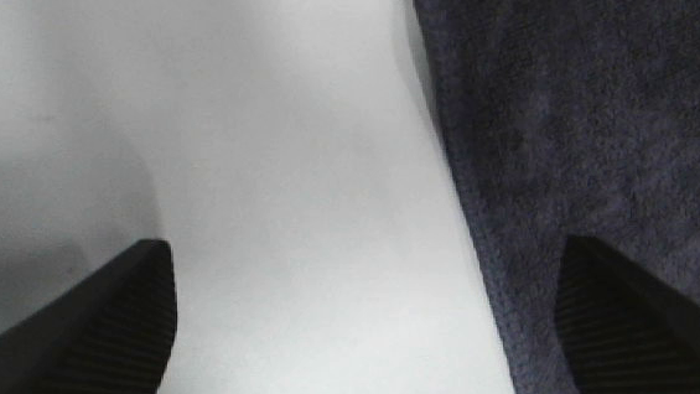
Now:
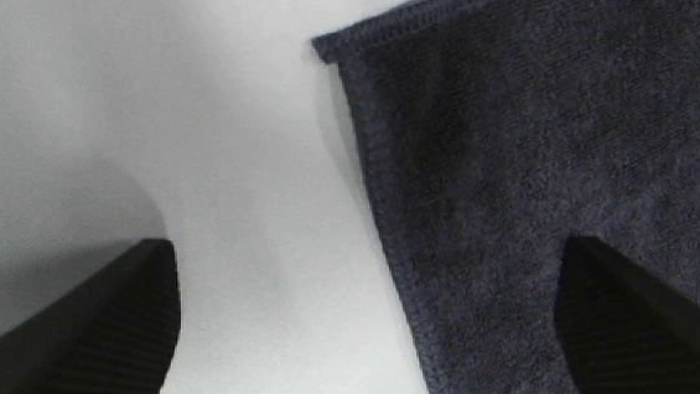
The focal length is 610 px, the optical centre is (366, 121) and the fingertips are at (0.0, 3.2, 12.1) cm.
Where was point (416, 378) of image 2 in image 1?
[481, 301]
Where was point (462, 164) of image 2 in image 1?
[530, 97]
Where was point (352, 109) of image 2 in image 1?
[426, 38]
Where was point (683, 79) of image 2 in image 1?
out of view
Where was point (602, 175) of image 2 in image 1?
[671, 115]
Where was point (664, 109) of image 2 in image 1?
out of view
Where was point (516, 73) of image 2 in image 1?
[585, 9]
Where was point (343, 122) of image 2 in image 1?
[417, 51]
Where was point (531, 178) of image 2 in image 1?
[598, 115]
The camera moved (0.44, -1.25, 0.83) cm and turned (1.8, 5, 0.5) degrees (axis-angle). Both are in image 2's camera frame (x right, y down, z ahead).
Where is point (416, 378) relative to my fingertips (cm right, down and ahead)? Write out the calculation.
Same point in image 1: (481, 301)
Lens distortion: small
Without the rotation = (481, 301) rotated by (-1.8, -5, -0.5) degrees = (429, 319)
Disparity in y = 319 - 378 = -59 px
Pixels from centre = 319 - 121 = 198 px
Depth = (focal length * move down - pixels from centre * move ahead) / disparity = (610 * (-1.25) - 198 * 0.83) / (-59) = (-762.5 - 164.34) / (-59) = -926.84 / (-59) = 15.7 cm
Right of the camera = (x - centre x) * depth / focal length = (416 - 366) * 15.7 / 610 = 1.3 cm
Down from the camera = (y - centre y) * depth / focal length = (378 - 121) * 15.7 / 610 = 6.6 cm
From the fingertips = (right, down, depth) - fingertips = (1.3, 6.6, 15.7) - (0.0, 3.2, 12.1) = (1.3, 3.4, 3.6) cm
Is that point where the fingertips would close? no
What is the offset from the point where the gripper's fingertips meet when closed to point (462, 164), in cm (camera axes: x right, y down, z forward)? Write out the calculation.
Same point in image 1: (530, 97)
Lens distortion: small
Without the rotation = (530, 97) rotated by (-1.8, -5, -0.5) degrees = (474, 115)
Disparity in y = 115 - 164 = -49 px
Pixels from centre = 115 - 121 = -6 px
Depth = (focal length * move down - pixels from centre * move ahead) / disparity = (610 * (-1.25) - (-6) * 0.83) / (-49) = (-762.5 - (-4.98)) / (-49) = -757.52 / (-49) = 15.5 cm
Right of the camera = (x - centre x) * depth / focal length = (462 - 366) * 15.5 / 610 = 2.4 cm
Down from the camera = (y - centre y) * depth / focal length = (164 - 121) * 15.5 / 610 = 1.1 cm
From the fingertips = (right, down, depth) - fingertips = (2.4, 1.1, 15.5) - (0.0, 3.2, 12.1) = (2.4, -2.1, 3.4) cm
Is that point where the fingertips would close? no
